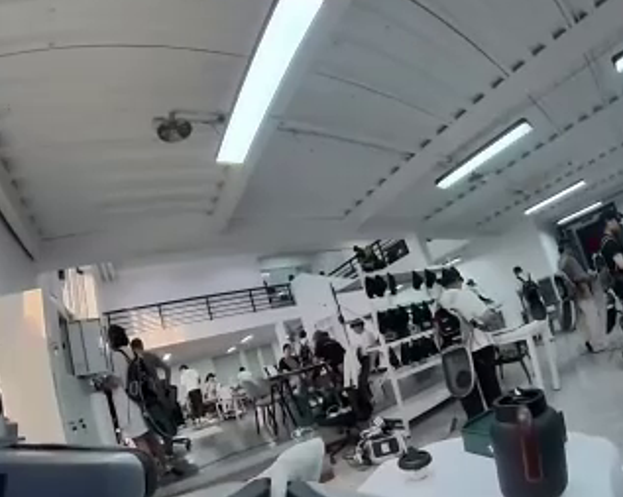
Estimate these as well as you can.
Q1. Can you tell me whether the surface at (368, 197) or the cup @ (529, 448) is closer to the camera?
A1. It's the cup @ (529, 448).

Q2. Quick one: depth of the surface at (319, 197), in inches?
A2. Roughly 139 inches from the viewpoint.

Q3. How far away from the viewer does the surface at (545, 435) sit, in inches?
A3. The surface at (545, 435) sits about 13 inches away.

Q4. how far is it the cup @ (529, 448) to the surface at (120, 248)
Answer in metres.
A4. Straight line: 3.22 metres.

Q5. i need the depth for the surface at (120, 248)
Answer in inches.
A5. The depth is 104 inches.

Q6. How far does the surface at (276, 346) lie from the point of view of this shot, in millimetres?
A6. I'd say 4005 millimetres.

